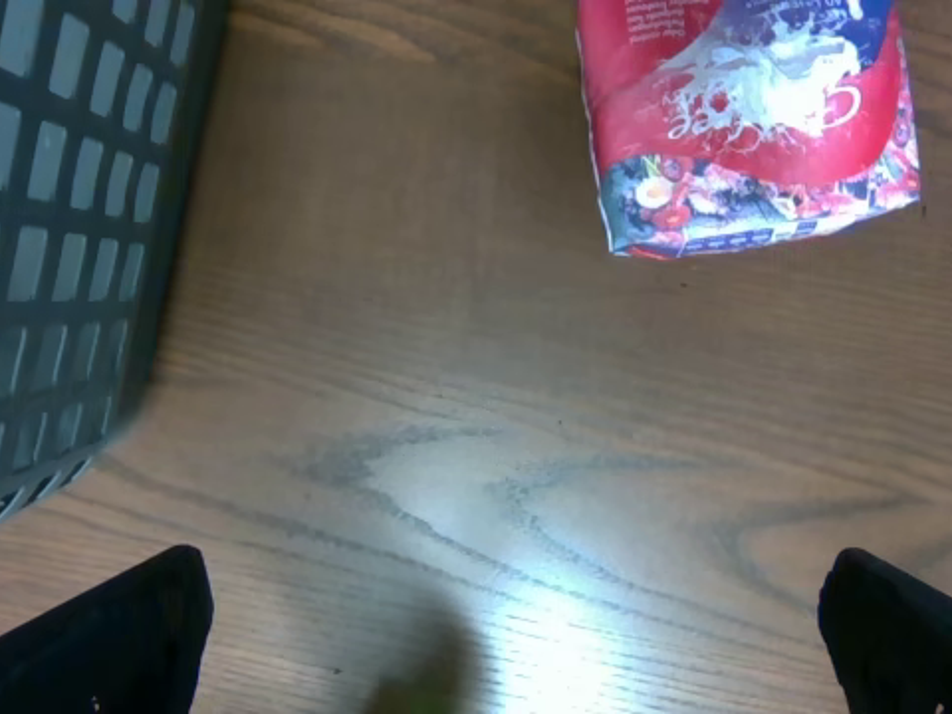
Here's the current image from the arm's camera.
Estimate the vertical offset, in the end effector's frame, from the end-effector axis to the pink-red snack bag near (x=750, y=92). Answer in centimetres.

up 5.5

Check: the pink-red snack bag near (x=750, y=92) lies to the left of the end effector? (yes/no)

No.

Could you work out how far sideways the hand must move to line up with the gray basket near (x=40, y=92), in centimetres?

left 15.4

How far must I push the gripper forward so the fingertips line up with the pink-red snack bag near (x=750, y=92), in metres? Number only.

0.212

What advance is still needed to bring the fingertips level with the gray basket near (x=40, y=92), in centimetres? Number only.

15.6

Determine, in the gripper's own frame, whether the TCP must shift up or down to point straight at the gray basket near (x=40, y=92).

up

